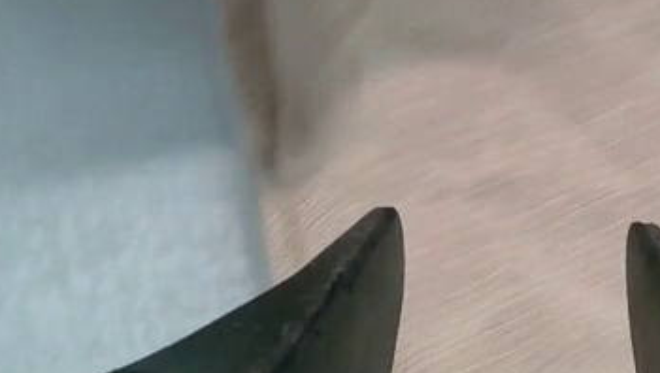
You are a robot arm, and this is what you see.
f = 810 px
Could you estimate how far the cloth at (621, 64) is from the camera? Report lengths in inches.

around 7.2 in

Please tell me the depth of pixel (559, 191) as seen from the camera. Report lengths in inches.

around 7.6 in

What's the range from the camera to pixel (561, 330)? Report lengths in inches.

around 8.5 in

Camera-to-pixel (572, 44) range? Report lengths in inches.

around 6.9 in

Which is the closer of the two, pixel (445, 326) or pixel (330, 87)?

pixel (330, 87)

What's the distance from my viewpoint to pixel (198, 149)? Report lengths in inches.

around 6.5 in

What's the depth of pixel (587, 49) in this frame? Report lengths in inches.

around 7.0 in

